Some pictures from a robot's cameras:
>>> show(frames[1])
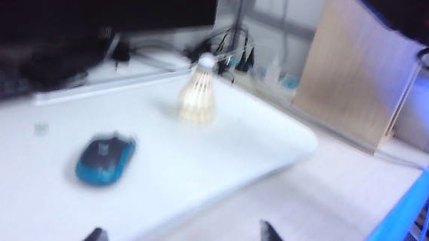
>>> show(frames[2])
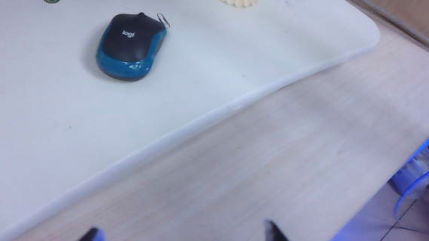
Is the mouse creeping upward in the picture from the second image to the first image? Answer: no
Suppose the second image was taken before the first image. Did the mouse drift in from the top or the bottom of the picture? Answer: the top
